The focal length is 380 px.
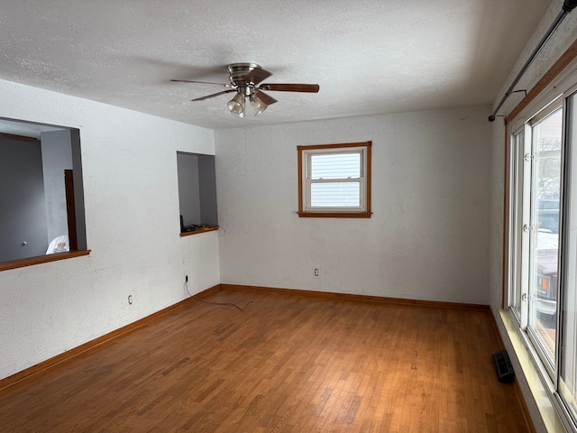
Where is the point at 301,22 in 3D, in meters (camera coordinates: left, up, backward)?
(-0.07, 1.04, -2.04)

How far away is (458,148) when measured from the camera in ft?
14.6

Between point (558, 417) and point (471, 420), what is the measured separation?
2.11ft

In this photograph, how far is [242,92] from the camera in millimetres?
2861

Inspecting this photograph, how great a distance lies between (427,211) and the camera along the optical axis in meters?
4.63

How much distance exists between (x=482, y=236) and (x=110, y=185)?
13.7 ft

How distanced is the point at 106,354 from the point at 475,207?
4.22 m

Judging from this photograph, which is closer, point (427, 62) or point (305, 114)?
point (427, 62)

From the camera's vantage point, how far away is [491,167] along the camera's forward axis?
4305 mm

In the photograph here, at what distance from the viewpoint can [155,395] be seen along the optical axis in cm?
279

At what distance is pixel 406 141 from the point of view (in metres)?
4.66

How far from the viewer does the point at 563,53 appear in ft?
5.62

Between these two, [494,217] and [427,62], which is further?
[494,217]

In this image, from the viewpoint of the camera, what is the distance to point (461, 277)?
15.0ft

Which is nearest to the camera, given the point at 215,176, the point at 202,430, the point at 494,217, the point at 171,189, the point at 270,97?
the point at 202,430

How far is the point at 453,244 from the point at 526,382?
240cm

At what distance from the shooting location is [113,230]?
3953 millimetres

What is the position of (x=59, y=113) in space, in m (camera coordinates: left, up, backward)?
(2.05, 0.92, -3.41)

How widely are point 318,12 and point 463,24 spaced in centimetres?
84

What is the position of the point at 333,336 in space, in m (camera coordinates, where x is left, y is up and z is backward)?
(-0.45, -1.21, -3.84)

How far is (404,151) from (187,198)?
10.7 feet

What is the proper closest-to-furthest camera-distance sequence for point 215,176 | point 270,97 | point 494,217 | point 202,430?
point 202,430 < point 270,97 < point 494,217 < point 215,176
